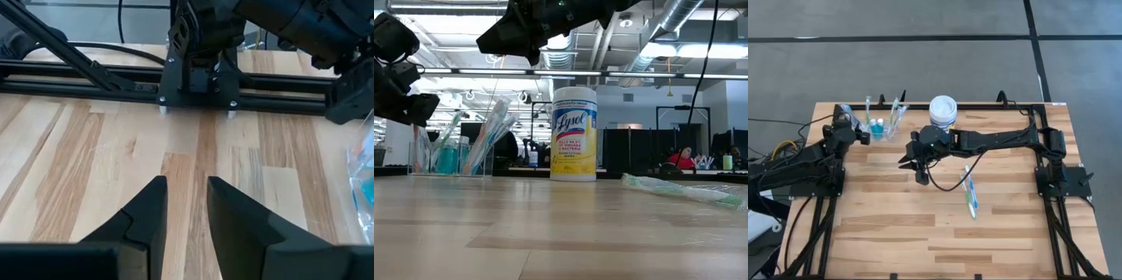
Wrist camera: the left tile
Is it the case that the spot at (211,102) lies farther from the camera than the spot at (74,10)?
Nope
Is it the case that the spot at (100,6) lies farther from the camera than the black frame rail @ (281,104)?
Yep
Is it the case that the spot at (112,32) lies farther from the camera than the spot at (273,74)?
Yep
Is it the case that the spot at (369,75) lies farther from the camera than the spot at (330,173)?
Nope
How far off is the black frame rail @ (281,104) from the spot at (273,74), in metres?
0.067 metres
